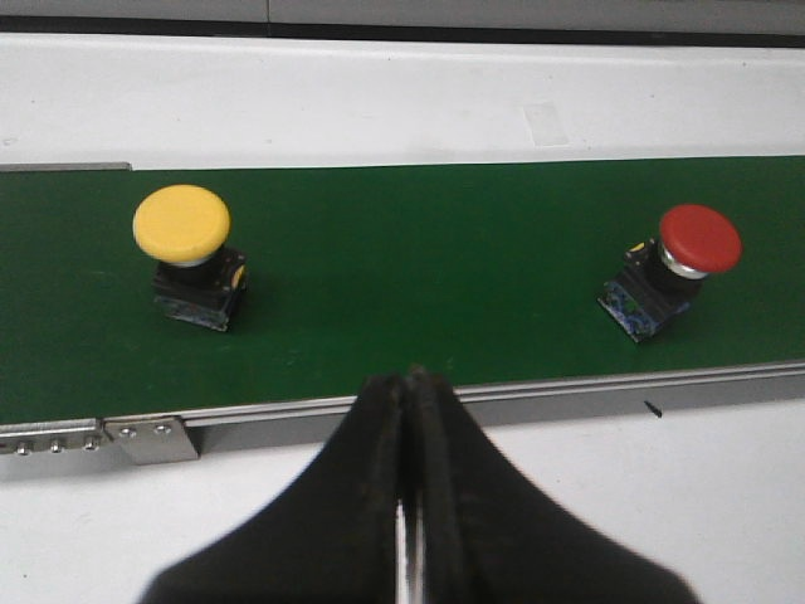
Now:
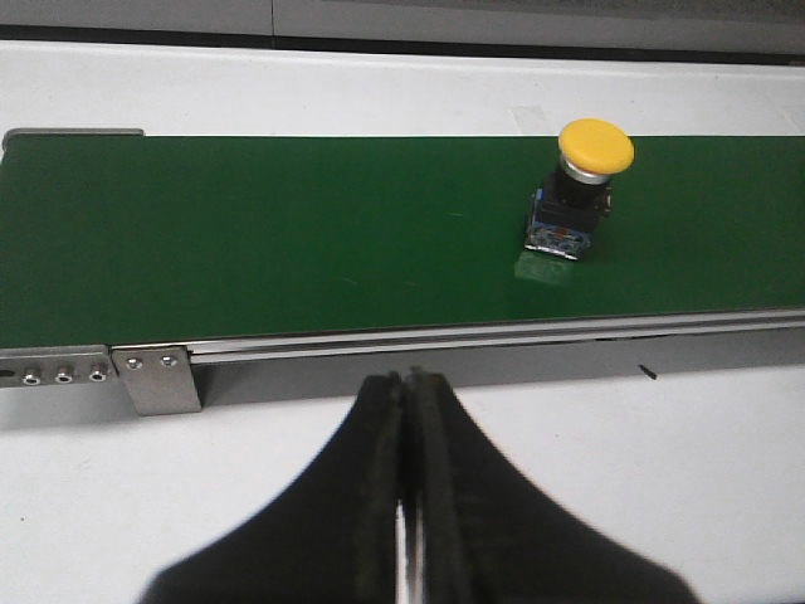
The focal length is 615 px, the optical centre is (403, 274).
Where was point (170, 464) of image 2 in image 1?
[169, 518]
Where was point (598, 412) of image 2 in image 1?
[601, 454]
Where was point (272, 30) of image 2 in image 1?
[267, 16]
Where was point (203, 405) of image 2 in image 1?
[200, 454]
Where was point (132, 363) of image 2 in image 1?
[126, 432]
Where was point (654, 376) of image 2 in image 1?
[659, 414]
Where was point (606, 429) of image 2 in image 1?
[609, 473]
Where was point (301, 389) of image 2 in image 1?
[300, 433]
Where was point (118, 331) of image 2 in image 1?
[110, 401]
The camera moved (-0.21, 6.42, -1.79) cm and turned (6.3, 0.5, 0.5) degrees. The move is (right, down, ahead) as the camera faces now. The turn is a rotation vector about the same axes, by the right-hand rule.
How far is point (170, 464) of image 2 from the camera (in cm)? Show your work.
In image 1: (169, 518)
Lens distortion: small
With the camera's turn undone = (169, 518) rotated by (-6.3, -0.5, -0.5) degrees = (153, 603)
Parallax in y = 603 − 464 = 139 px
Pixels from centre = 603 − 274 = 329 px
Depth = (focal length × move down − pixels from centre × move ahead) ÷ parallax = (615 × 6.42 − 329 × (-1.79)) ÷ 139 = (3948.3 − (-588.91)) ÷ 139 = 4537.21 ÷ 139 = 32.6 cm
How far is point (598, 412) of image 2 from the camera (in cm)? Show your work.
In image 1: (601, 454)
Lens distortion: small
With the camera's turn undone = (601, 454) rotated by (-6.3, -0.5, -0.5) degrees = (605, 528)
Parallax in y = 528 − 412 = 116 px
Pixels from centre = 528 − 274 = 254 px
Depth = (focal length × move down − pixels from centre × move ahead) ÷ parallax = (615 × 6.42 − 254 × (-1.79)) ÷ 116 = (3948.3 − (-454.66)) ÷ 116 = 4402.96 ÷ 116 = 38.0 cm
